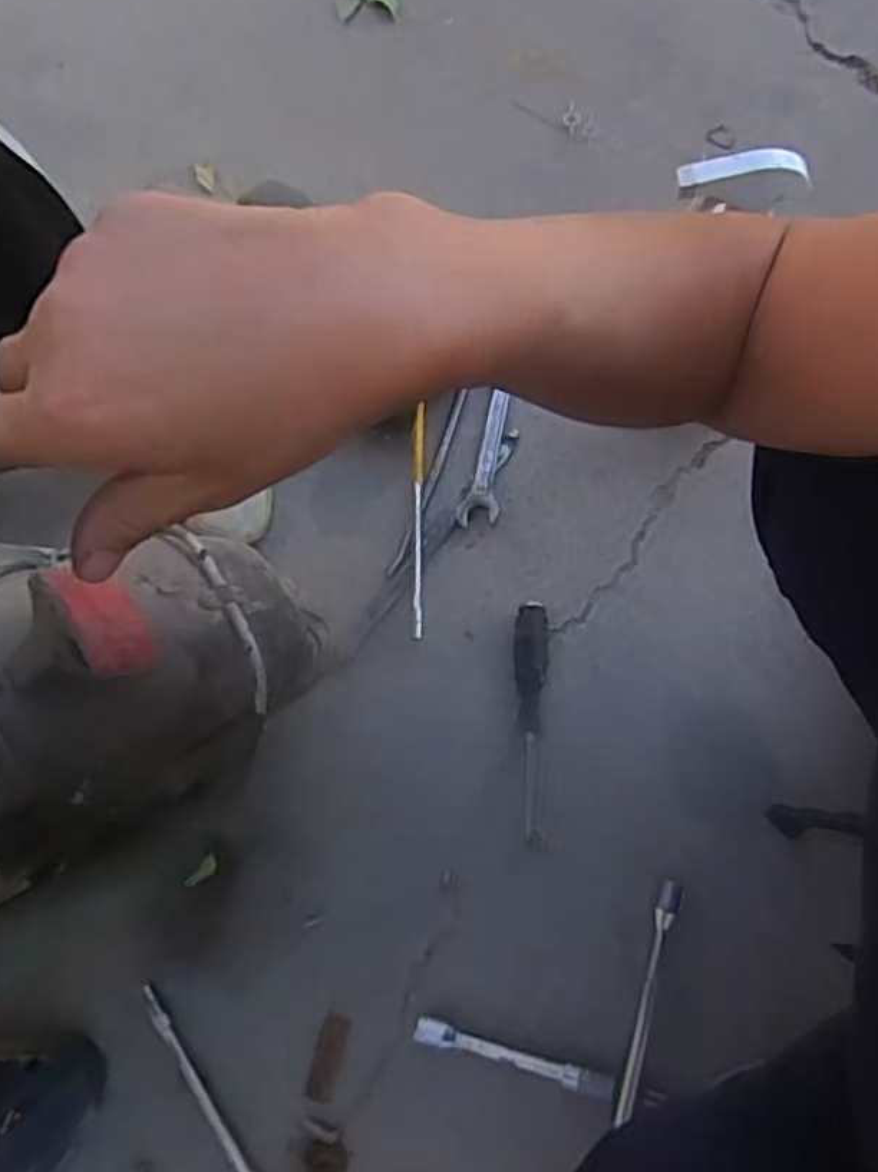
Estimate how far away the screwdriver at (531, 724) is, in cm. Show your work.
Edges: (531, 602), (531, 846)
True size across the line of sight ~ 21.7 cm
Size in the image = 846 - 602 = 244 px
Focal length ~ 840 px
Depth = focal length * true size / size in the image = 840 * 21.7 / 244 = 74.7 cm
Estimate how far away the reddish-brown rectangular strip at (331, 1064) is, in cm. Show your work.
Edges: (340, 1014), (314, 1105)
True size across the line of sight ~ 8.0 cm
Size in the image = sqrt((340 - 314)**2 + (1105 - 1014)**2) = 95 px
Depth = focal length * true size / size in the image = 840 * 8.0 / 95 = 70.7 cm
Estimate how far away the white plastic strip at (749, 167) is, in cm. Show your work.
Edges: (676, 172), (807, 163)
True size across the line of sight ~ 8.5 cm
Size in the image = sqrt((807 - 676)**2 + (172 - 163)**2) = 131 px
Depth = focal length * true size / size in the image = 840 * 8.5 / 131 = 54.5 cm
